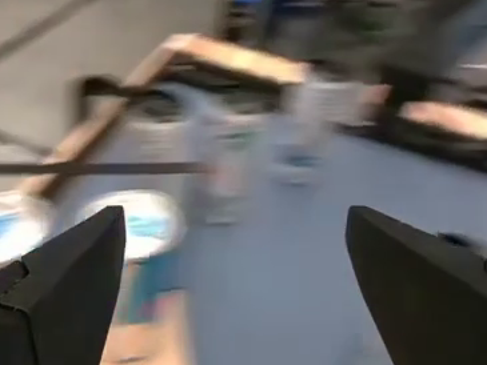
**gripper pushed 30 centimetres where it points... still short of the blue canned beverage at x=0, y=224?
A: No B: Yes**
A: No

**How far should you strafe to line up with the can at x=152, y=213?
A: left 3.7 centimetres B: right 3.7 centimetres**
A: left 3.7 centimetres

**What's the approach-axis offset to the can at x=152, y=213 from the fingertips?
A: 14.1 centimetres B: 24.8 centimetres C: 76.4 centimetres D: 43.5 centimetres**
A: 14.1 centimetres

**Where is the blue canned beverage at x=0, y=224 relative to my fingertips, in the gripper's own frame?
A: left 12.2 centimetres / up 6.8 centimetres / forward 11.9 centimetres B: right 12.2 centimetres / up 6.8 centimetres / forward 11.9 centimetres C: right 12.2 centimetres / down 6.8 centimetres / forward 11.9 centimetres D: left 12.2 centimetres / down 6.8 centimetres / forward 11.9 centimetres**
D: left 12.2 centimetres / down 6.8 centimetres / forward 11.9 centimetres

